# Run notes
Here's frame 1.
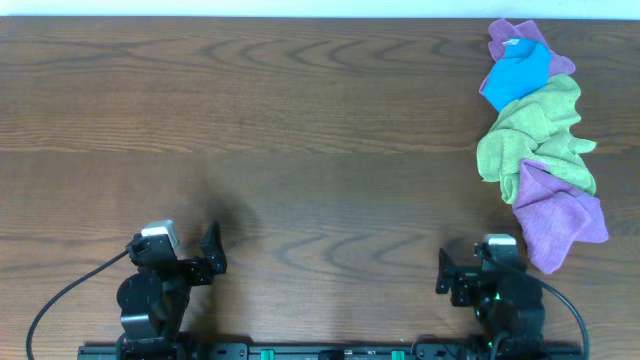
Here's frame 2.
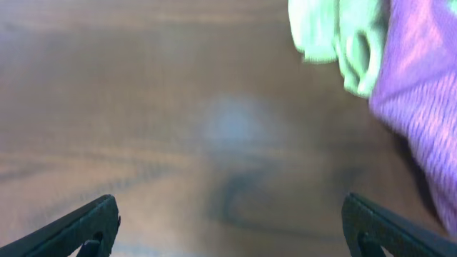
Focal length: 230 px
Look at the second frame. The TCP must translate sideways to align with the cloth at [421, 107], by 5.7 inches to the right.
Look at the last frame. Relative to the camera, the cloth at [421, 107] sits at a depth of 6.7 inches.
